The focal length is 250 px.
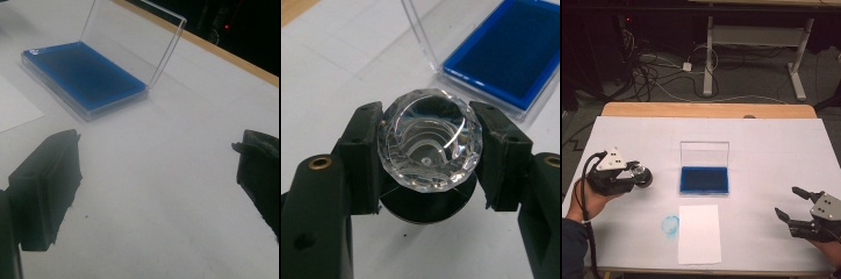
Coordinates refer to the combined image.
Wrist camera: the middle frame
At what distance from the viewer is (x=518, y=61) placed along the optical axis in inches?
8.80

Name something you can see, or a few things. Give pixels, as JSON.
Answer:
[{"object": "crystal stamp", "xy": [430, 138]}]

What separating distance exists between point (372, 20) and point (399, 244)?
0.835 feet

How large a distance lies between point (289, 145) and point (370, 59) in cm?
11.9

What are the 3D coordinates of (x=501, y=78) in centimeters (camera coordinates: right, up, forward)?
(6.8, 5.2, 21.6)

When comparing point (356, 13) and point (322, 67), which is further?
point (356, 13)

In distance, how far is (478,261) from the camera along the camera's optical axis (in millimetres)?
161

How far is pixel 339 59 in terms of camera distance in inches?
10.65

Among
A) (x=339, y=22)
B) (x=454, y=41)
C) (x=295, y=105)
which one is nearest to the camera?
(x=295, y=105)

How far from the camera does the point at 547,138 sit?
200 millimetres

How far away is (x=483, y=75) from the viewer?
22.0cm

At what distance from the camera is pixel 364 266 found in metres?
0.165

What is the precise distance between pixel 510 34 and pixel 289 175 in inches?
9.32

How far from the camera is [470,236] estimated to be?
16.9 centimetres

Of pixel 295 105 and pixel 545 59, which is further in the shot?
pixel 295 105

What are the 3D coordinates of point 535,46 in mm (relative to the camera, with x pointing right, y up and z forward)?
(104, 84, 231)

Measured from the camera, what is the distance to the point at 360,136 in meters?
0.082

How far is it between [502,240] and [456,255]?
0.031m
